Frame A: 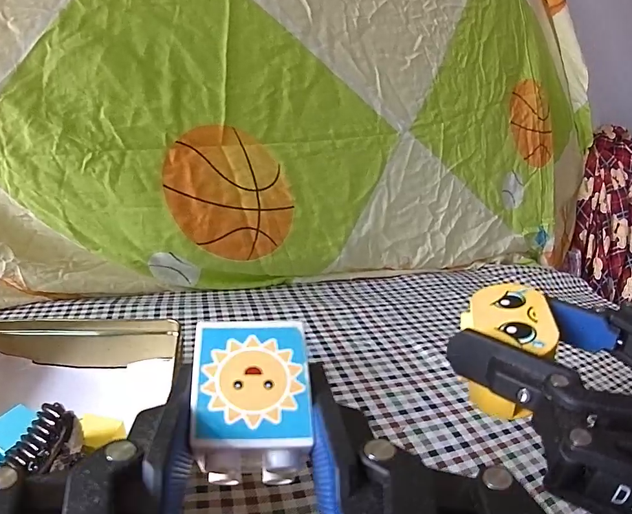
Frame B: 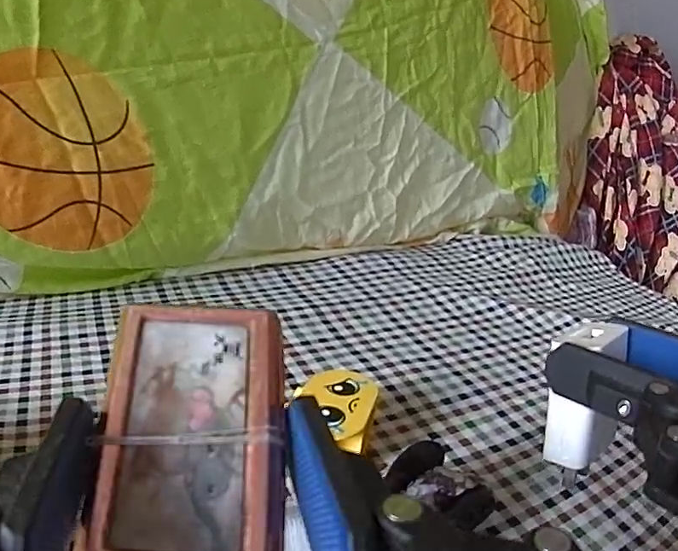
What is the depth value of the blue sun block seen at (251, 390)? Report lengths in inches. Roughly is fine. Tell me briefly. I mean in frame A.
Maybe 4 inches.
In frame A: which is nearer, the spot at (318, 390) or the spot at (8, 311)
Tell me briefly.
Going with the spot at (318, 390).
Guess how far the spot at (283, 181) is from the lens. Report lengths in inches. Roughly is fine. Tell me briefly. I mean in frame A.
18 inches.
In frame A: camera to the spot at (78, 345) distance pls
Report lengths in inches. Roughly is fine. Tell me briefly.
Roughly 11 inches.
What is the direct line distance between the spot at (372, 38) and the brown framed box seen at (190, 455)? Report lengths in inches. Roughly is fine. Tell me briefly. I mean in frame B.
About 18 inches apart.
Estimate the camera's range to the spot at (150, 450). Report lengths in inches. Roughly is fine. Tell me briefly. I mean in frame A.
It's 3 inches away.
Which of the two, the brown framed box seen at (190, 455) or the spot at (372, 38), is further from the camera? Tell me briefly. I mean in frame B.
the spot at (372, 38)
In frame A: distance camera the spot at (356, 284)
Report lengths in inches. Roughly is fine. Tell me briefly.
Its depth is about 21 inches.
